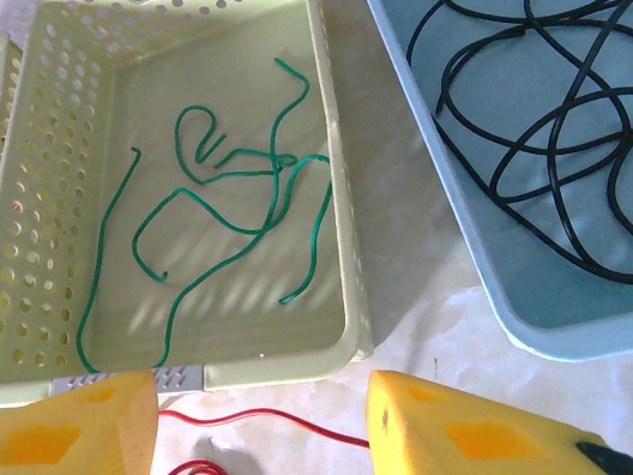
(1) So is the blue basket at (559, 312) left of the fingers, or right of them?
Solution: Right.
(2) Question for the scene: gripper goes 210 millimetres ahead in its facing direction — is the blue basket at (559, 312) still beyond it? True or false?
Solution: False.
